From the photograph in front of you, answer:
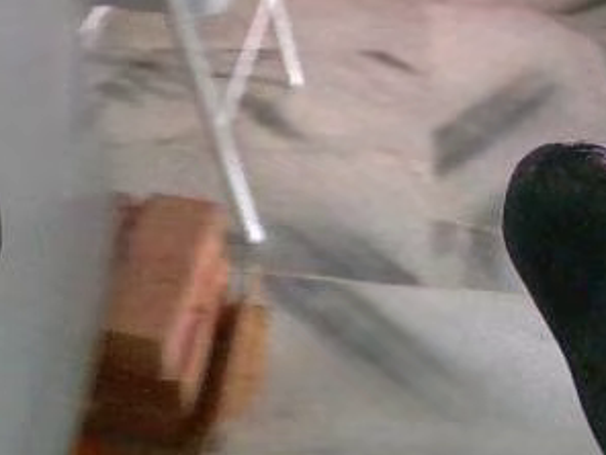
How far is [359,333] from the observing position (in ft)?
3.53

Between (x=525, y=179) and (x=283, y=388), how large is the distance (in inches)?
36.67

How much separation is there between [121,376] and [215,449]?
126mm

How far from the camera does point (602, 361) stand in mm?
90

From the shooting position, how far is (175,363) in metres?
0.85

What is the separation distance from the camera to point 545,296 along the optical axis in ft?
0.33

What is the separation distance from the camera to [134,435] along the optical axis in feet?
3.04

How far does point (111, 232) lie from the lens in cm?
85.9

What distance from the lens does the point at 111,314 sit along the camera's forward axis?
2.763 feet

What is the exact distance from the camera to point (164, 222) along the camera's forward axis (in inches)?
36.73

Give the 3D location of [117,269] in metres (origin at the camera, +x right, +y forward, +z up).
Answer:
(-0.196, 0.878, -0.044)

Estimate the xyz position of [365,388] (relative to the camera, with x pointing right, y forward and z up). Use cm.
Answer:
(7.0, 101.9, -18.5)

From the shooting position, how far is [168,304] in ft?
2.82

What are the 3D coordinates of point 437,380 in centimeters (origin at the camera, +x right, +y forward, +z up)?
(15.3, 103.2, -17.5)
